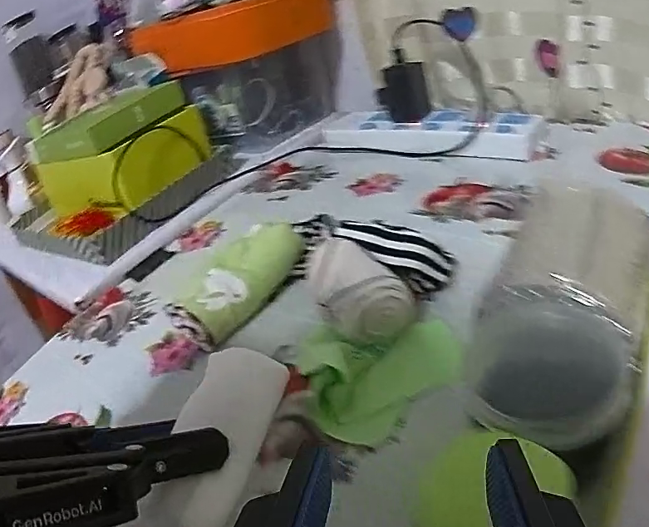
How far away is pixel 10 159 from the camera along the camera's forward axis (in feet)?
2.563

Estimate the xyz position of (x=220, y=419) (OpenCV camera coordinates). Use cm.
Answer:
(-5.0, 7.1, 22.8)

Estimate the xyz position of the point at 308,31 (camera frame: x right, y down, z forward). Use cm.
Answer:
(-3.1, -32.2, 65.9)

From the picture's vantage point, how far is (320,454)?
0.362 ft

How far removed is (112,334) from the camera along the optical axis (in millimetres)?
407

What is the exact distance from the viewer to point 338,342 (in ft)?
0.989

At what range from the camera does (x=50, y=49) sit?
965 millimetres

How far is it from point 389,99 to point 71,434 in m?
0.485

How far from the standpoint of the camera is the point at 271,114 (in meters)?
0.705

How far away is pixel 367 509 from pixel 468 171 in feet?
1.183

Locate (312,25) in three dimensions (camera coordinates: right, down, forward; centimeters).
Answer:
(-2.7, -33.3, 66.1)

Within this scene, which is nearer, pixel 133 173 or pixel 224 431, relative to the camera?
pixel 224 431

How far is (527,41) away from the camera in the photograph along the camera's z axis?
53.6cm

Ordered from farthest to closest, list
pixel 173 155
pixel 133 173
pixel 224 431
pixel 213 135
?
pixel 213 135, pixel 173 155, pixel 133 173, pixel 224 431

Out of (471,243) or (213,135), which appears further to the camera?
(213,135)

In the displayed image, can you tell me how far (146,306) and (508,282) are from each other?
312mm

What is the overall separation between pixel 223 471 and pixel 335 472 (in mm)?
57

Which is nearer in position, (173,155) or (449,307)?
(449,307)

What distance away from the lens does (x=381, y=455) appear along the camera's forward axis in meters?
0.238

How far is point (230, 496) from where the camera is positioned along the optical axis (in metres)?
0.214

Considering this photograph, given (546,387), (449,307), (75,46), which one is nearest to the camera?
(546,387)

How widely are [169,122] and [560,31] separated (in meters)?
0.477
